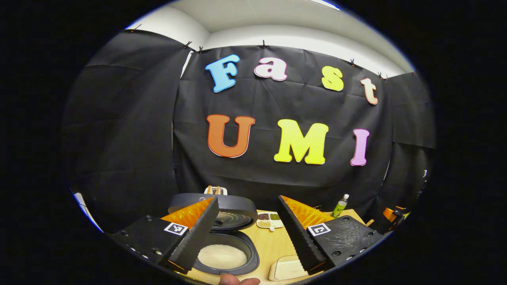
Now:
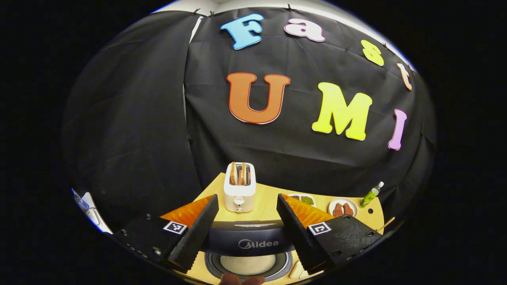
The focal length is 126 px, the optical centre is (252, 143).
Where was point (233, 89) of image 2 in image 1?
[211, 129]
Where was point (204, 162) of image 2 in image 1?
[186, 188]
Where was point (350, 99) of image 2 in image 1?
[306, 131]
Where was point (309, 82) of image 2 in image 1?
[270, 120]
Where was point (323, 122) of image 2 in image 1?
[283, 153]
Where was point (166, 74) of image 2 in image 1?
[159, 109]
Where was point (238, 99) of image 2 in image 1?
[214, 137]
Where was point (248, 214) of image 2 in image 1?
hidden
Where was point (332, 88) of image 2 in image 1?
[290, 123]
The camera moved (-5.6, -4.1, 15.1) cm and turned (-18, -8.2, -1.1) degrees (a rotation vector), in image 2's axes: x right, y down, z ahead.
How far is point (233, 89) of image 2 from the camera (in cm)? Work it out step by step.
Match in image 1: (211, 129)
Lens distortion: too large to triangulate
Depth by eye ≈ 59.8 cm
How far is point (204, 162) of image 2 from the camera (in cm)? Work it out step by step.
Match in image 1: (186, 188)
Lens distortion: too large to triangulate
Depth by eye ≈ 80.0 cm
